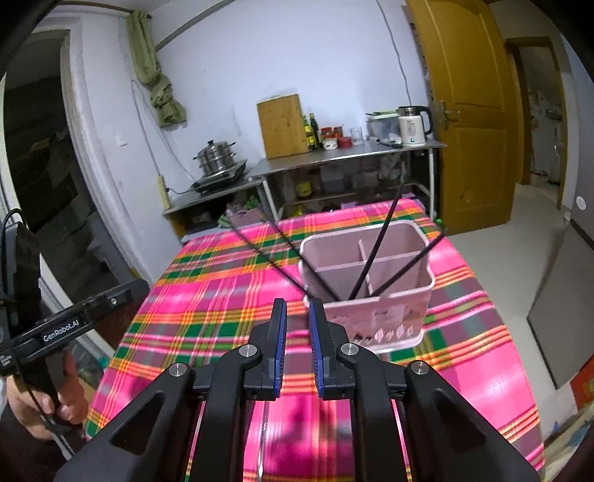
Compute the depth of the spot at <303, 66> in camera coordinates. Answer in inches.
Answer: I'd estimate 48.2 in.
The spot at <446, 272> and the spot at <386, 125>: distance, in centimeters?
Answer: Estimated: 125.0 cm.
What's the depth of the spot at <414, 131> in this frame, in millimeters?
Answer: The depth is 1021 mm.
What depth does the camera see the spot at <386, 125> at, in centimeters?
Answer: It's roughly 122.6 cm from the lens.
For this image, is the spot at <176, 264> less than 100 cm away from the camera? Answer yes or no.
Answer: Yes
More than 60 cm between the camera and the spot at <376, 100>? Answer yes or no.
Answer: Yes
